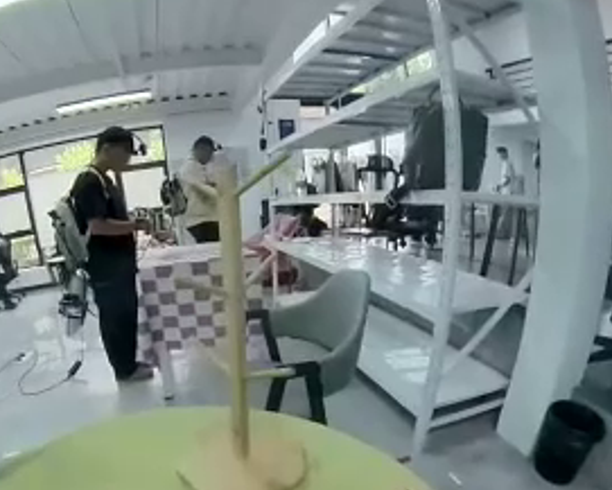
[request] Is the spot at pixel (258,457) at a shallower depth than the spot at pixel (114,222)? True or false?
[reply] true
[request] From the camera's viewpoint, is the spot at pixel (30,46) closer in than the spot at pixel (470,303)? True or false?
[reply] false
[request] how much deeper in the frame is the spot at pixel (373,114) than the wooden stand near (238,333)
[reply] 1.46 metres
